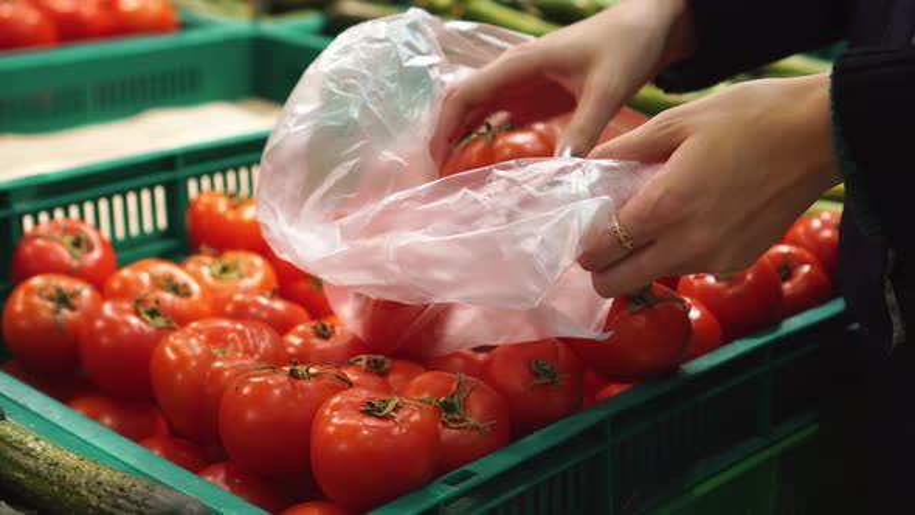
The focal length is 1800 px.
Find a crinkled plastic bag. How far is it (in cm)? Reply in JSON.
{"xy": [422, 217], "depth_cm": 100.2}
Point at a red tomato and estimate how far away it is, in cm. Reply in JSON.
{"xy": [197, 365], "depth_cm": 103.7}
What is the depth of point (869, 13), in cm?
106.5
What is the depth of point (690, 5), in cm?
110.6
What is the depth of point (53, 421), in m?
1.001
